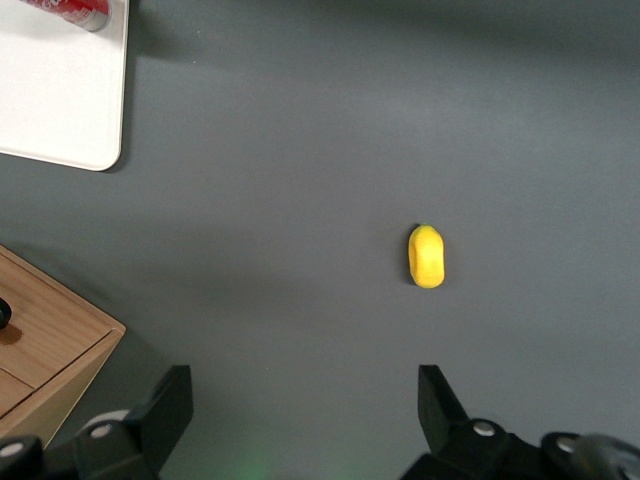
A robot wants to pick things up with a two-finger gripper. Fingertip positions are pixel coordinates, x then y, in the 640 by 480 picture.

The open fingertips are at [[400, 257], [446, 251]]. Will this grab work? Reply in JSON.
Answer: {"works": true}

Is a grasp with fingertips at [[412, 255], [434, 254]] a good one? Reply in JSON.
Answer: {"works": false, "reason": "too_narrow"}

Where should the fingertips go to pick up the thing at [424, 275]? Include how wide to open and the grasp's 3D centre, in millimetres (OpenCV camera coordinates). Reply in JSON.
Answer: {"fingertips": [[401, 256], [445, 253]], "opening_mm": 61, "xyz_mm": [135, 19, 526]}

